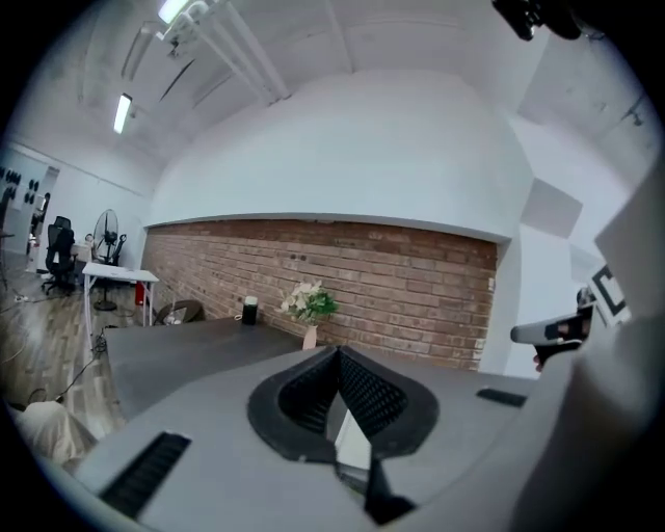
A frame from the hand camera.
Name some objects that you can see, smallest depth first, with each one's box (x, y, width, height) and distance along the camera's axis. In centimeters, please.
1. white flower bouquet: [281, 282, 57, 44], 64.6 cm
2. white vase: [302, 325, 15, 25], 67.5 cm
3. black cylindrical container: [241, 296, 17, 29], 82.8 cm

